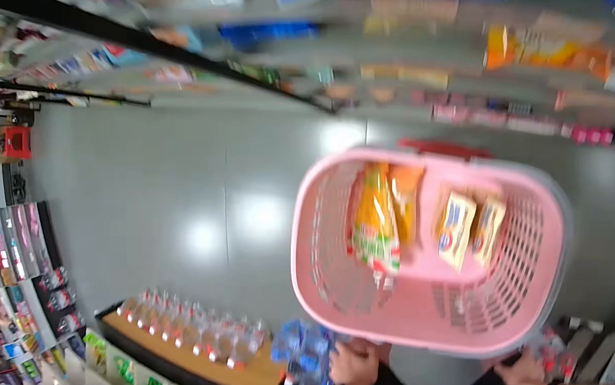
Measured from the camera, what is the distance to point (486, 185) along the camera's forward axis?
564mm

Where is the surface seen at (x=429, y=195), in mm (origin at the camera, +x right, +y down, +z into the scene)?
(249, 10, 612)

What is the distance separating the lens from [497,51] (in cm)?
28.4

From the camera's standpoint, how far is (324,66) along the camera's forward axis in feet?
1.627

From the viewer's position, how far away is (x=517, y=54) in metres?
0.266

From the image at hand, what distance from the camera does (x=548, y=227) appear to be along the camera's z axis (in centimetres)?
35.9

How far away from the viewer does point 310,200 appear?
470 mm

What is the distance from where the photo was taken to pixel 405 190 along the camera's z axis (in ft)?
2.010

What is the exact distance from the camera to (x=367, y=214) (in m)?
0.625

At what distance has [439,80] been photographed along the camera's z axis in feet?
1.579

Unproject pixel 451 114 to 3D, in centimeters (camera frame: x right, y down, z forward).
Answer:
(40.9, -22.2, 81.0)

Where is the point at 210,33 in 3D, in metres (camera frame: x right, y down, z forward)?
(-0.158, -0.224, 0.410)
